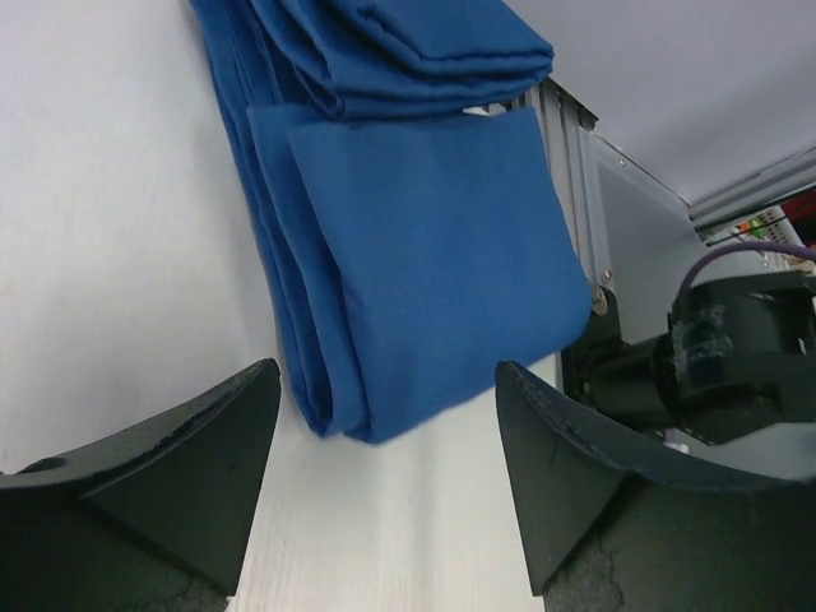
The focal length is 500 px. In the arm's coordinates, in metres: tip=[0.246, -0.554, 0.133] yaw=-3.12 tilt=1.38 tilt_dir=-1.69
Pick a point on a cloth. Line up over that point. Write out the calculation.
Cloth: pixel (415, 247)
Spot straight below the gripper: (264, 432)
Error right in the image ≈ 0.035 m
Error up in the image ≈ 0.074 m
Image right, in the arm's axes = (cos(yaw), sin(yaw)) = (cos(-3.12), sin(-3.12)) = (-1.000, -0.022)
Image up, in the arm's axes = (-sin(yaw), cos(yaw)) = (0.022, -1.000)
Move = error right · image right + error up · image up = 0.035 · (-1.000, -0.022) + 0.074 · (0.022, -1.000) = (-0.033, -0.075) m
New position = tip + move = (0.246, -0.554) + (-0.033, -0.075) = (0.213, -0.629) m
Length of the move = √((-0.033)² + (-0.075)²) = 0.082 m
Lined up before moving (within 0.02 m)? 0.082 ≥ 0.02, so no
